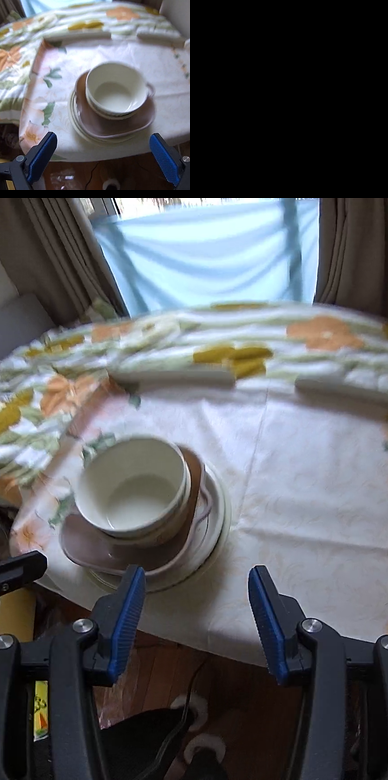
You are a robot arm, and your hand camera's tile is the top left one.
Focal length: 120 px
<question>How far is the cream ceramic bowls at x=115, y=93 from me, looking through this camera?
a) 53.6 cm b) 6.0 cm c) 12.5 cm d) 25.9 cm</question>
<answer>d)</answer>
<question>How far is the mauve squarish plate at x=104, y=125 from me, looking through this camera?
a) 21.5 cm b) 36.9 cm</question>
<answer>a)</answer>
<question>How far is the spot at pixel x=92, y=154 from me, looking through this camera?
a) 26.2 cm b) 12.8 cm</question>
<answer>a)</answer>
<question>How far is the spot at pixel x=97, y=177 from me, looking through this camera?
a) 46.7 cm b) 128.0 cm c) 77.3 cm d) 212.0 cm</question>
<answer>c)</answer>
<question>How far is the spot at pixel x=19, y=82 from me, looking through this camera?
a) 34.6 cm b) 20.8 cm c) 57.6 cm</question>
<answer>c)</answer>
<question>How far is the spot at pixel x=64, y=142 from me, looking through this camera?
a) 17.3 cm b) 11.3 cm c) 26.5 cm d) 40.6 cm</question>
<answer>c)</answer>
